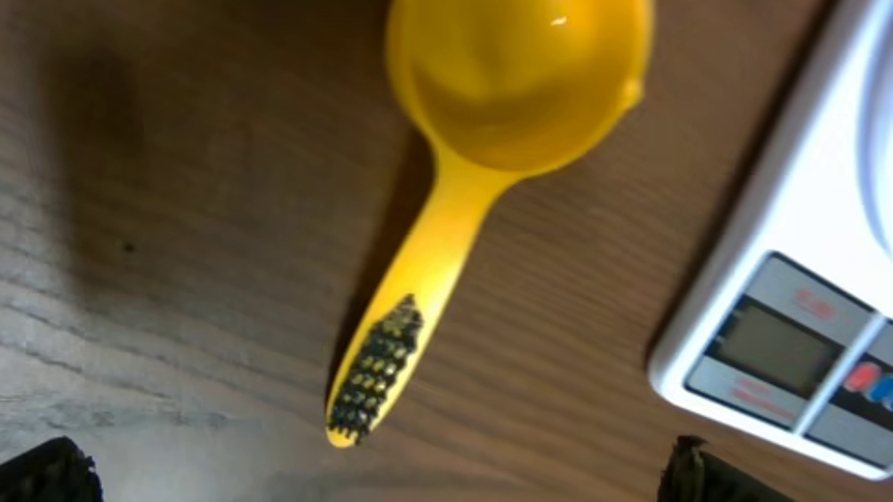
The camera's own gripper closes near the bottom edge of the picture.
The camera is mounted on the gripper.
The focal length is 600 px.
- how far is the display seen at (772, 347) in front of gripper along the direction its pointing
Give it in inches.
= 4.3
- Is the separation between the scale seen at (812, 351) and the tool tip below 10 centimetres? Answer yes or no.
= no
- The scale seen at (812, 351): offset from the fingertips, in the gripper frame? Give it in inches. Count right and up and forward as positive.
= (6.3, -2.0, 4.5)
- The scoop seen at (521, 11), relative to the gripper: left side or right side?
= right
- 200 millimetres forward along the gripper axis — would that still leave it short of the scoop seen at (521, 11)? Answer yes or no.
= no
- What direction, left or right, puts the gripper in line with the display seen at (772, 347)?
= right
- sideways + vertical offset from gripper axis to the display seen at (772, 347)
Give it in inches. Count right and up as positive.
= (5.5, -1.8)
